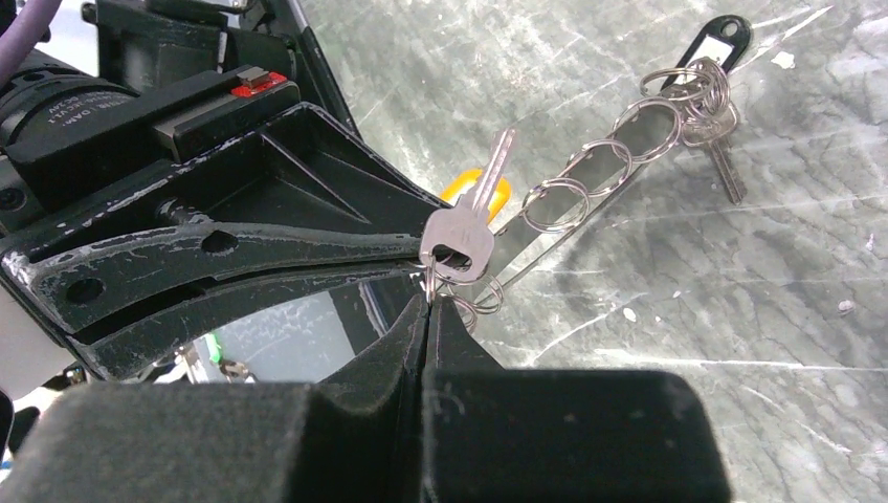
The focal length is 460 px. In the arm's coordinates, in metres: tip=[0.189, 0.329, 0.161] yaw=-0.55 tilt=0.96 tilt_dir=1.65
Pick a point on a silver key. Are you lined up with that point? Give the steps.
Silver key: pixel (458, 231)
Where the gripper would land, going straight down: (611, 253)
Offset right in the picture ≈ 0.002 m
Offset up in the picture ≈ 0.025 m
Picture right, in the arm's axes = (cos(yaw), sin(yaw)) = (cos(-0.55), sin(-0.55)) = (0.853, -0.523)
Picture up, in the arm's axes = (-sin(yaw), cos(yaw)) = (0.523, 0.853)
Move = offset right × picture right + offset up × picture up = 0.002 × (0.853, -0.523) + 0.025 × (0.523, 0.853) = (0.015, 0.020) m
Target = tip + move = (0.189, 0.329) + (0.015, 0.020) = (0.204, 0.349) m
Distance to move = √(0.015² + 0.020²) = 0.025 m
Lined up (within 0.02 m)? 0.025 ≥ 0.02, so no
